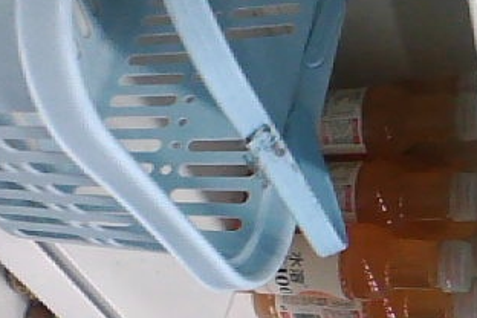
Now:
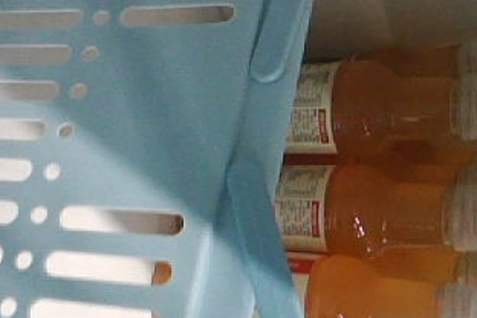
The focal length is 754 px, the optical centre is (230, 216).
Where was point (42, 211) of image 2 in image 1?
[176, 142]
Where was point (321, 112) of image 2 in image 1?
[354, 121]
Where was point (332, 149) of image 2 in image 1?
[362, 149]
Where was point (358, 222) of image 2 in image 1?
[381, 201]
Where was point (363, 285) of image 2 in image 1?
[383, 243]
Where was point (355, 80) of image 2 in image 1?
[379, 98]
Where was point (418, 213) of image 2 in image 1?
[425, 193]
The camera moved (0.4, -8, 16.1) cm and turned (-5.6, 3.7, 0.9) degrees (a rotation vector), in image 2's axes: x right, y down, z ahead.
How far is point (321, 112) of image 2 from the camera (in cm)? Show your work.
Same point in image 1: (354, 121)
Lens distortion: small
With the camera's turn undone = (354, 121) rotated by (5.6, -3.7, -0.9) degrees = (304, 44)
Parallax in y = 44 − 112 = -68 px
Pixels from centre = 44 − 216 = -172 px
Depth = (focal length × move down − pixels from centre × move ahead) / parallax = (754 × (-8) − (-172) × 16.1) / (-68) = (-6032 − (-2769.2)) / (-68) = -3262.8 / (-68) = 48.0 cm
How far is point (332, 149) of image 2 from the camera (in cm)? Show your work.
Same point in image 1: (362, 149)
Lens distortion: small
With the camera's turn undone = (362, 149) rotated by (5.6, -3.7, -0.9) degrees = (312, 73)
Parallax in y = 73 − 149 = -76 px
Pixels from centre = 73 − 216 = -143 px
Depth = (focal length × move down − pixels from centre × move ahead) / parallax = (754 × (-8) − (-143) × 16.1) / (-76) = (-6032 − (-2302.3)) / (-76) = -3729.7 / (-76) = 49.1 cm
